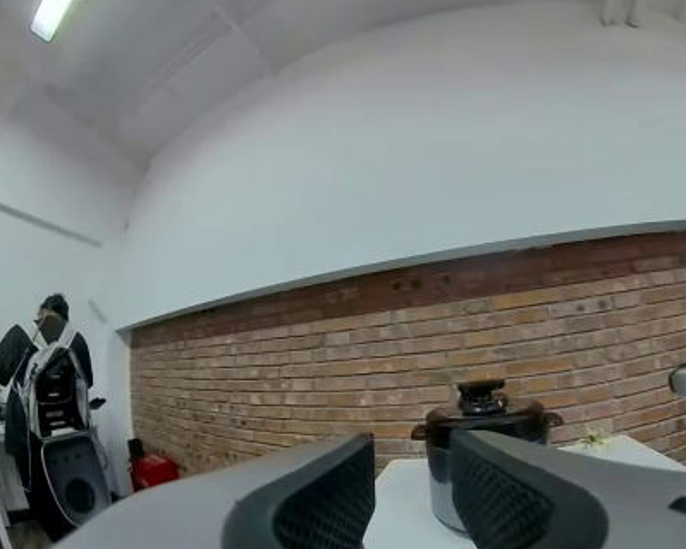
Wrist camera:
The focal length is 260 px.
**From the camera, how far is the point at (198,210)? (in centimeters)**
158.0 centimeters

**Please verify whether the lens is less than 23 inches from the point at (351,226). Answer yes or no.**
no

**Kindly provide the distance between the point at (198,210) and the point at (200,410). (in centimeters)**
115.1 centimeters

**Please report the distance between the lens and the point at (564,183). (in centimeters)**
62.9 centimeters

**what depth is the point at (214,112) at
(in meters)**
2.046 meters

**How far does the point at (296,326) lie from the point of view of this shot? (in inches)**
45.0 inches

